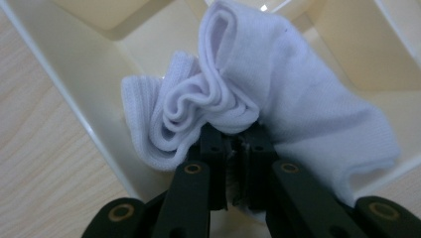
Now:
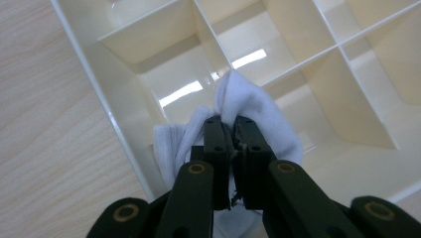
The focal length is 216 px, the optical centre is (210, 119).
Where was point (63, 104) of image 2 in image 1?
[41, 86]
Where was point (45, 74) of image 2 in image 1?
[16, 55]
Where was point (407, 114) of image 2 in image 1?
out of view
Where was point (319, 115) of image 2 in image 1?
[330, 63]
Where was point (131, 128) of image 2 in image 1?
[95, 98]
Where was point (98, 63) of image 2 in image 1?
[42, 22]
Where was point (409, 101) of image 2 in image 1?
out of view
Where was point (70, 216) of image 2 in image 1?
[70, 201]
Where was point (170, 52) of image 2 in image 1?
[147, 9]
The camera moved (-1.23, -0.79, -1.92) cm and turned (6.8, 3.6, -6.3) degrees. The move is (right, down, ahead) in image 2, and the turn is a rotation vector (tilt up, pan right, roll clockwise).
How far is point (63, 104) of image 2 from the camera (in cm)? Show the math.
Same point in image 1: (41, 86)
Lens distortion: small
With the camera's turn undone = (41, 86) rotated by (-6.8, -3.6, 6.3) degrees = (25, 91)
Parallax in x = 25 − 63 = -38 px
Pixels from centre = 25 − 210 = -185 px
Depth = (focal length × move right − pixels from centre × move ahead) ÷ parallax = (216 × (-1.23) − (-185) × (-1.92)) ÷ (-38) = (-265.68 − 355.2) ÷ (-38) = -620.88 ÷ (-38) = 16.3 cm
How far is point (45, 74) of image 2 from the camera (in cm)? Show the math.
Same point in image 1: (16, 55)
Lens distortion: small
With the camera's turn undone = (16, 55) rotated by (-6.8, -3.6, 6.3) degrees = (5, 57)
Parallax in x = 5 − 45 = -40 px
Pixels from centre = 5 − 210 = -205 px
Depth = (focal length × move right − pixels from centre × move ahead) ÷ parallax = (216 × (-1.23) − (-205) × (-1.92)) ÷ (-40) = (-265.68 − 393.6) ÷ (-40) = -659.28 ÷ (-40) = 16.5 cm
